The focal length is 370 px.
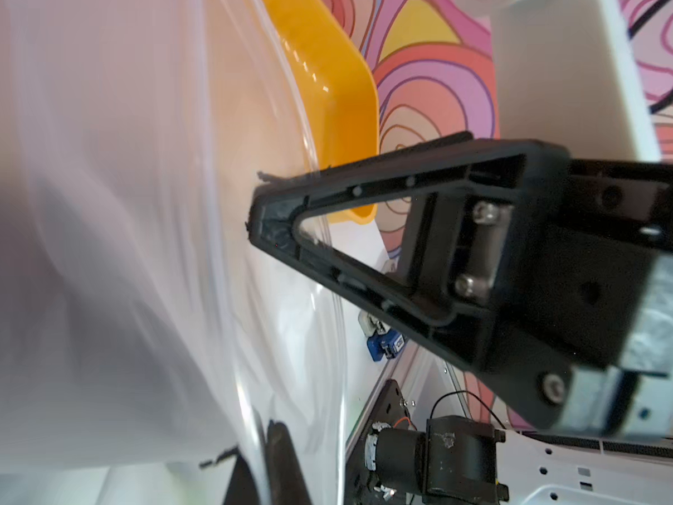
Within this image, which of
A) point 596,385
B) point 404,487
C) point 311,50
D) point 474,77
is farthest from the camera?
point 474,77

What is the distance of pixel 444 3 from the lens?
542 mm

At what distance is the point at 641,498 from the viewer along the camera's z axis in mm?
372

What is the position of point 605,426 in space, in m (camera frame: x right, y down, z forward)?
(0.070, 0.043, 0.120)

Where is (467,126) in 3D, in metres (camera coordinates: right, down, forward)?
(0.186, -0.177, 0.595)

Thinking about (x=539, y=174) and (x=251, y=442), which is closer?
(x=251, y=442)

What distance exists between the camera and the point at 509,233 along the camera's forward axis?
0.416 feet

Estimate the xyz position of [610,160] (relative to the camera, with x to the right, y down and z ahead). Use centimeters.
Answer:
(7.9, -2.7, 12.9)

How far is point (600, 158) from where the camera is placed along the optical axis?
0.431 ft

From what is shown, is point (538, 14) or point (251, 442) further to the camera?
point (538, 14)

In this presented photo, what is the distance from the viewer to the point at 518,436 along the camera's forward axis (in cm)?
41.8

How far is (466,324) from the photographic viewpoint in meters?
0.138

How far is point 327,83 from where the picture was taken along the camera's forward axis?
54.3cm

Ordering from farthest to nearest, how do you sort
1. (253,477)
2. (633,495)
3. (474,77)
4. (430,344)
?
(474,77), (633,495), (430,344), (253,477)

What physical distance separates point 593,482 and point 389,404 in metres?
0.217

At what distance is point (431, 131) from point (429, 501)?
18.20 inches

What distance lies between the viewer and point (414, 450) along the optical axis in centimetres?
45.2

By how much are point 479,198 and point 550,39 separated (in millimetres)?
54

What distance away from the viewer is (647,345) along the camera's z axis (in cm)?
11.4

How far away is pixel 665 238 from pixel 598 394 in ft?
0.135

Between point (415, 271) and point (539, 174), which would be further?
point (415, 271)

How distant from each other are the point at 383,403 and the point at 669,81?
487mm

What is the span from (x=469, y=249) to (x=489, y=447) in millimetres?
353
